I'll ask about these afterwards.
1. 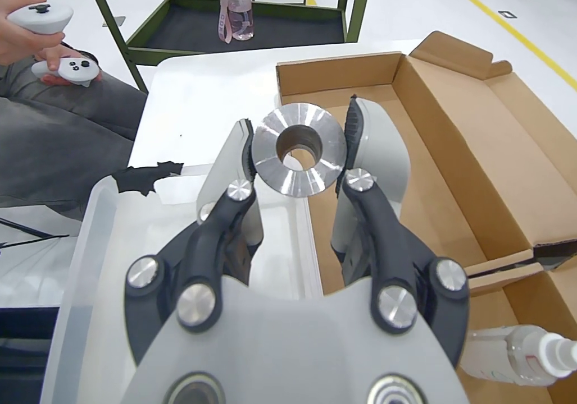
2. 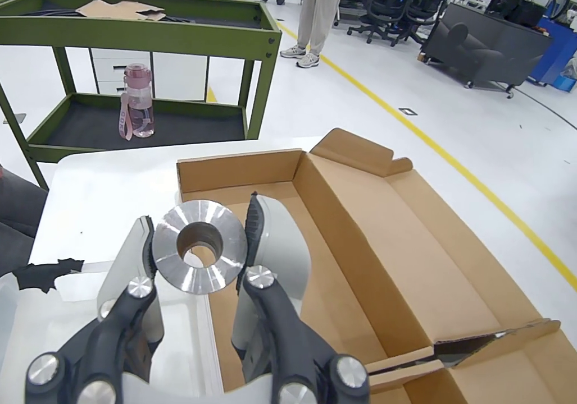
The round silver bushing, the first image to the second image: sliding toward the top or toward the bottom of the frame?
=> toward the bottom
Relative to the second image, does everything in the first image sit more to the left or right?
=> right
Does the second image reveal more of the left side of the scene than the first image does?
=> no
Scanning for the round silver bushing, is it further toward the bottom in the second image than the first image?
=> yes
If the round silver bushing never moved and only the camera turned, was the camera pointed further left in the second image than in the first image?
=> no
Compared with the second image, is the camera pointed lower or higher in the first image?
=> lower
